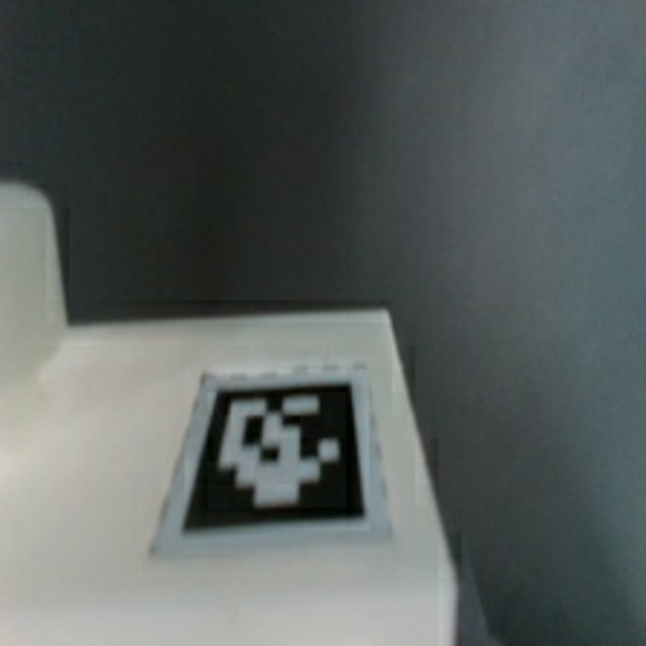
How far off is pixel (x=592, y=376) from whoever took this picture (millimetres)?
Approx. 156 mm

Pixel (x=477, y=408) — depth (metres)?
Approx. 0.154 m

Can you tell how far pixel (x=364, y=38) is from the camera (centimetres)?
Approx. 12.6 cm

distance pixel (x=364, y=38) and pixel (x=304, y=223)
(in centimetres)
Approx. 3.4 cm

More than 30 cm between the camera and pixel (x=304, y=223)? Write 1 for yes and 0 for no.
0

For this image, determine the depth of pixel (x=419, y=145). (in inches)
Approx. 5.3 in

